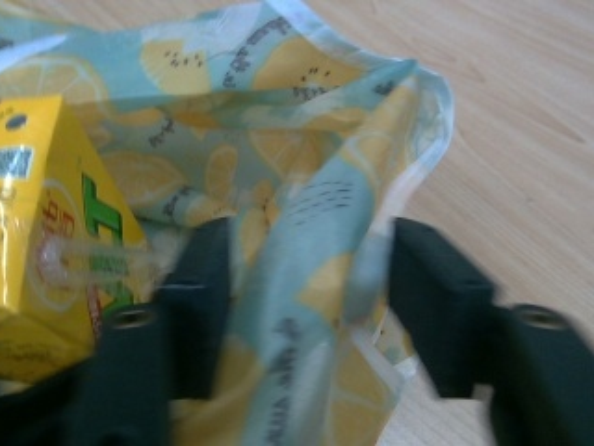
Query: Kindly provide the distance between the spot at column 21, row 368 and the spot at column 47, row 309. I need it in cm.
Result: 1.4
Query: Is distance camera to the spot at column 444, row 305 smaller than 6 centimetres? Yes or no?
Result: no
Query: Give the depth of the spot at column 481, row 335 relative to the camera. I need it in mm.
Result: 73
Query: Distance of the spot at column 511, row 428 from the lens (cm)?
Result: 6.4
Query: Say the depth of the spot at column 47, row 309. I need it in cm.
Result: 9.3
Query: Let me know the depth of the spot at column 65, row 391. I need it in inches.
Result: 2.4
